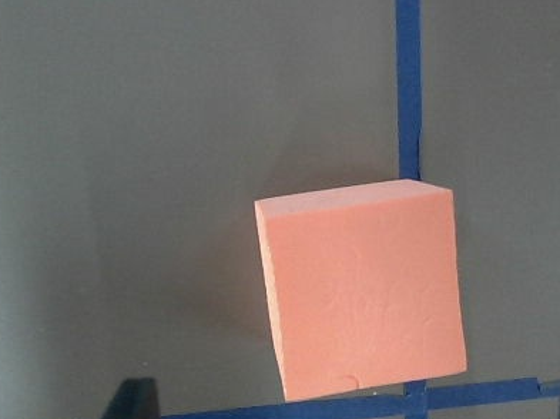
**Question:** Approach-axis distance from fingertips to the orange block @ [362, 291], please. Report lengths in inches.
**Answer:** 2.3

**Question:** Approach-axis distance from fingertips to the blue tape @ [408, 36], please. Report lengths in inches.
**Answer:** 4.9

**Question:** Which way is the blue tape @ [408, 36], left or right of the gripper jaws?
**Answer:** right

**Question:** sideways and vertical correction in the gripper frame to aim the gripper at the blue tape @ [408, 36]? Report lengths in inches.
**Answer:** right by 1.0; up by 3.6

